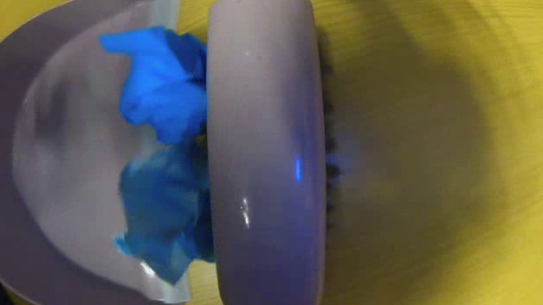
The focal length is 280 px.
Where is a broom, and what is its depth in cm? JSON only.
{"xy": [268, 162], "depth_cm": 7.9}
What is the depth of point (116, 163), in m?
0.139
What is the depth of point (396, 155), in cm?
11.3
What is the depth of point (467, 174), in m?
0.109
